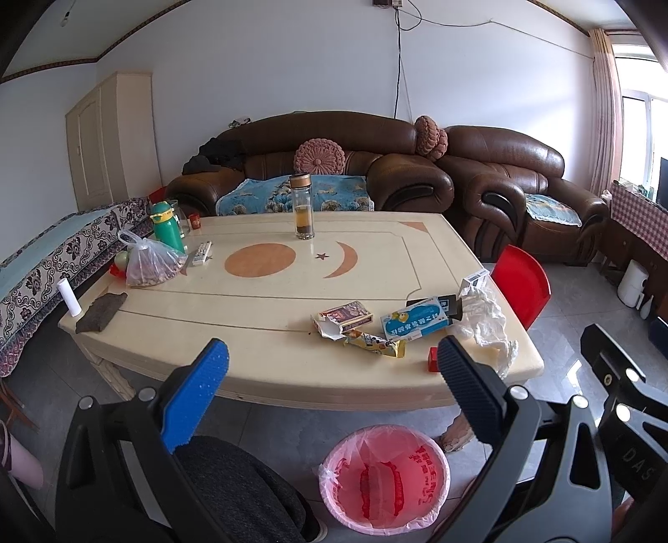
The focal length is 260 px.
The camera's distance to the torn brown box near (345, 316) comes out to four hundred seventy-two millimetres.
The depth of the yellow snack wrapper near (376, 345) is four hundred twelve millimetres.
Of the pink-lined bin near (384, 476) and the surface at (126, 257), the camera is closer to the pink-lined bin near (384, 476).
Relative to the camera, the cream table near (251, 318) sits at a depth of five hundred eleven millimetres.
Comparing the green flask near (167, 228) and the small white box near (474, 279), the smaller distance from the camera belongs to the small white box.
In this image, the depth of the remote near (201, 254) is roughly seven hundred twenty-nine millimetres.
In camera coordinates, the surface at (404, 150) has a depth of one thousand eight hundred millimetres.
